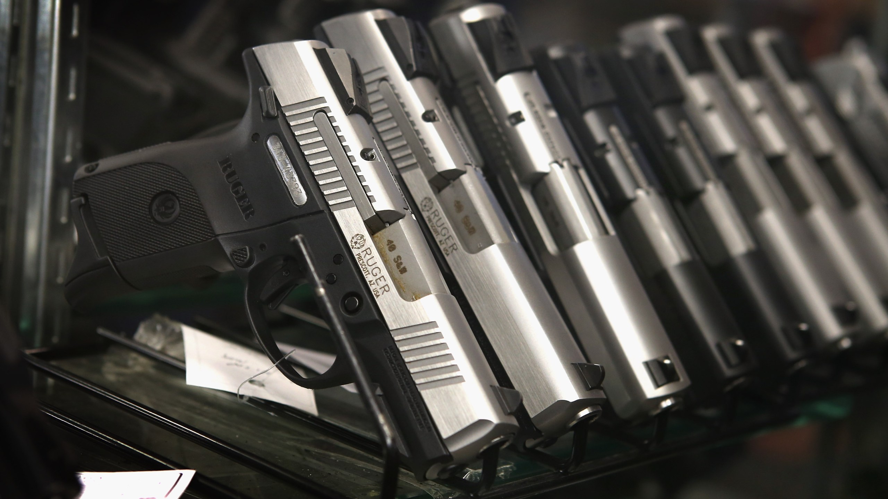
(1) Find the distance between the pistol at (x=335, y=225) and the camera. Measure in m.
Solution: roughly 0.297 meters
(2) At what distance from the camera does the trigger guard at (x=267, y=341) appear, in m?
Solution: roughly 0.302 meters
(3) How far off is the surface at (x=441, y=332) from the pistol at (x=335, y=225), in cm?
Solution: roughly 5.3 centimeters
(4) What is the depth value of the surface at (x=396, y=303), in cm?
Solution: roughly 29.0 centimeters
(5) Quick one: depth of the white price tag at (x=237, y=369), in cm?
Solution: roughly 33.2 centimeters
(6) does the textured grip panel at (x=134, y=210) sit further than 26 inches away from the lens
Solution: nope
